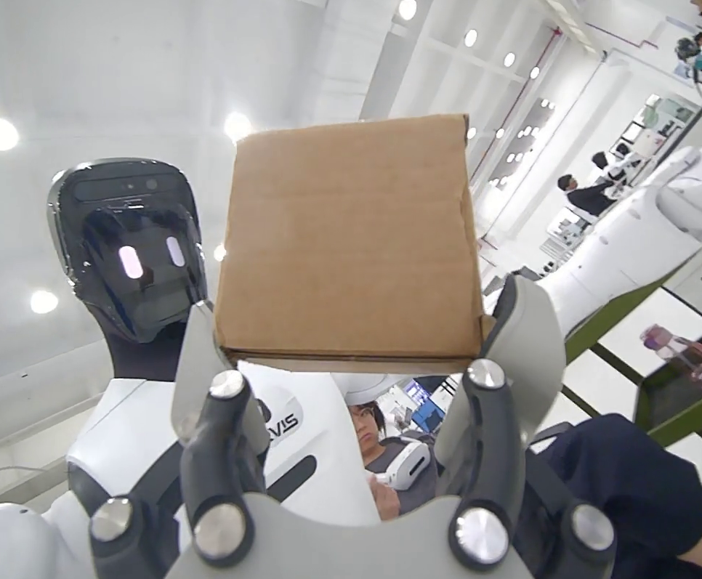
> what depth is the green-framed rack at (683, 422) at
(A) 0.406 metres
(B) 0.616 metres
(B) 0.616 metres
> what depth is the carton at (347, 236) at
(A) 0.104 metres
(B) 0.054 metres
(A) 0.104 metres
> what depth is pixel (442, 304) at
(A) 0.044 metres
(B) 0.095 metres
(B) 0.095 metres
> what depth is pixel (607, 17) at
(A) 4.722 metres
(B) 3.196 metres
(A) 4.722 metres
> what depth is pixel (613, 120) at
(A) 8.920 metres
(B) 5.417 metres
(B) 5.417 metres
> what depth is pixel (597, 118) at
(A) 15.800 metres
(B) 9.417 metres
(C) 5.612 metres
(C) 5.612 metres
